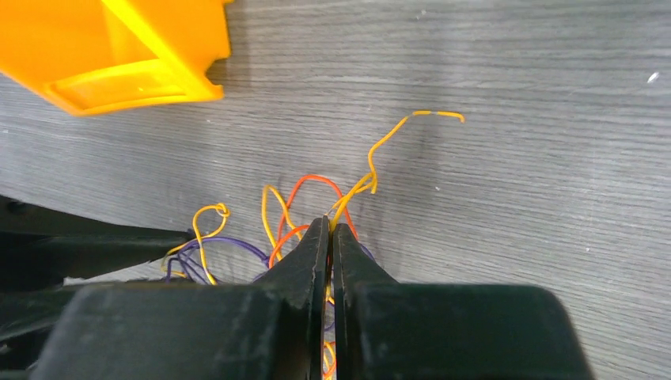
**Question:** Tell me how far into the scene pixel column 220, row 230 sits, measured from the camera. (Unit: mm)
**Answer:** It's roughly 236 millimetres from the lens.

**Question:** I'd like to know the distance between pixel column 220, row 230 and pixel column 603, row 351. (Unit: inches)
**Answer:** About 8.8 inches, straight-line.

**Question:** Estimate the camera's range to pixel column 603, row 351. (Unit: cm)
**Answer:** 15.9 centimetres or so.

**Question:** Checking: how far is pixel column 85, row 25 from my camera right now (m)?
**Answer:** I'd say 0.216 metres.

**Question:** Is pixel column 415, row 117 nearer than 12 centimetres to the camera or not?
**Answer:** no

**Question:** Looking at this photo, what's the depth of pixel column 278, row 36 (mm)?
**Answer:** About 185 millimetres.

